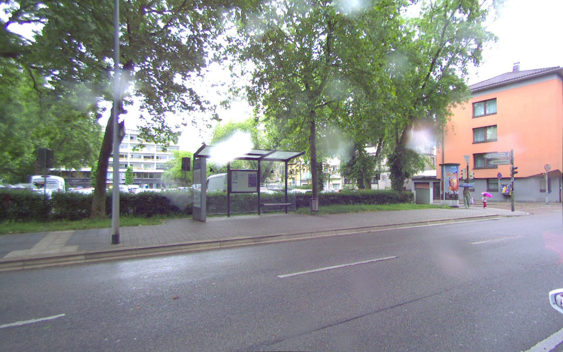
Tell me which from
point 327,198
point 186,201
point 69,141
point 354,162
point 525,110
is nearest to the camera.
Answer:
point 186,201

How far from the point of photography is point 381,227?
35.5 feet

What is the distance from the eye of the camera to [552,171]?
27.6 m

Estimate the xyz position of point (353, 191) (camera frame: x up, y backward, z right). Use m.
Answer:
(-0.87, -19.16, 4.62)

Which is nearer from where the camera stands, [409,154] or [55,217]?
[55,217]

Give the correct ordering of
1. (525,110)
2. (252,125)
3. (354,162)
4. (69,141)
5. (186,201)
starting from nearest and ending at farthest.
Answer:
(186,201), (354,162), (525,110), (252,125), (69,141)

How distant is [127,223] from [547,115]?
3536 centimetres

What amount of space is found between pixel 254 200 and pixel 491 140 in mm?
28629

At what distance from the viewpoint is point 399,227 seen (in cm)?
1058

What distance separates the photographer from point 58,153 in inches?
1798

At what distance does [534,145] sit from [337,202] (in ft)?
81.5

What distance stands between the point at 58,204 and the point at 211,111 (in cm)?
711

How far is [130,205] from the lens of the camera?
40.9ft

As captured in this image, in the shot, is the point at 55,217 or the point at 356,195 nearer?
the point at 55,217

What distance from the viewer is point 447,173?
2196 cm

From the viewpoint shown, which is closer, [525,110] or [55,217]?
[55,217]

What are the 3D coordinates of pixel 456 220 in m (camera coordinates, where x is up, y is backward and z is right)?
(-1.81, -12.82, 7.65)

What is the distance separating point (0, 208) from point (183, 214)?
6419 millimetres

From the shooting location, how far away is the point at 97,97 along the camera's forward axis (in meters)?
22.0

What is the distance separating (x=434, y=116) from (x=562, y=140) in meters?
21.4

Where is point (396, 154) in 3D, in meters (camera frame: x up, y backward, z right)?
(1.64, -20.78, 8.15)

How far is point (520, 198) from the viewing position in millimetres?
28927

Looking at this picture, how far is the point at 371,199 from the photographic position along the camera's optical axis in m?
20.0
